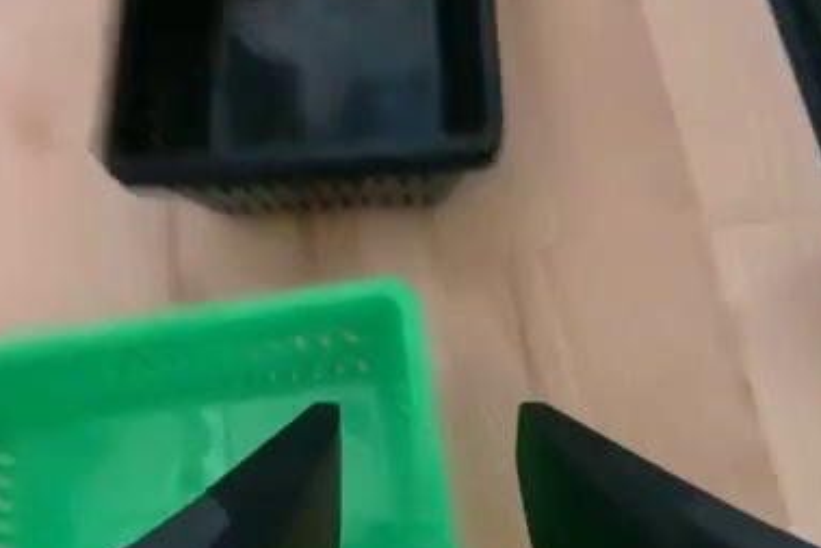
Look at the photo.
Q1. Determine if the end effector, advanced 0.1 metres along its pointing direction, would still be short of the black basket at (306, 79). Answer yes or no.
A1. Yes

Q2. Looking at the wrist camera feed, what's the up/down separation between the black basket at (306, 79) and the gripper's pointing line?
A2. 0.050 metres up

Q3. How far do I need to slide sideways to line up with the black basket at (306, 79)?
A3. 0.034 metres to the left

